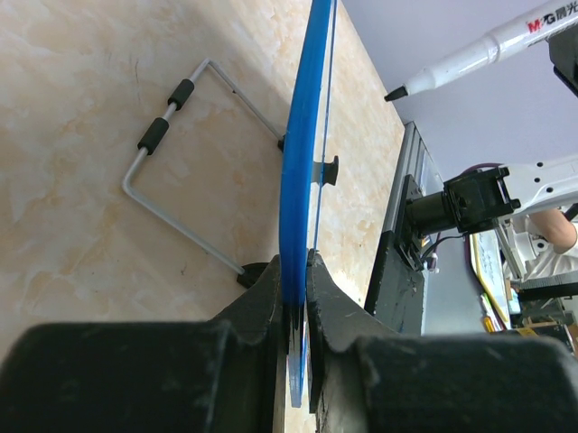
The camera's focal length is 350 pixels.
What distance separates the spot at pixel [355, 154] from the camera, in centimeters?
Roughly 49.5 centimeters.

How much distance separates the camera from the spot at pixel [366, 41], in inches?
I'd say 28.3 inches.

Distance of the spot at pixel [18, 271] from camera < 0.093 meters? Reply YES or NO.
NO

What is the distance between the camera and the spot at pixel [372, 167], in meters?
Roughly 0.534 meters from the viewpoint.

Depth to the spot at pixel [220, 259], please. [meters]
The camera is 0.250 meters from the spot at pixel [220, 259].

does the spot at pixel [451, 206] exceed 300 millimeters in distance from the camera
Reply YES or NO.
YES

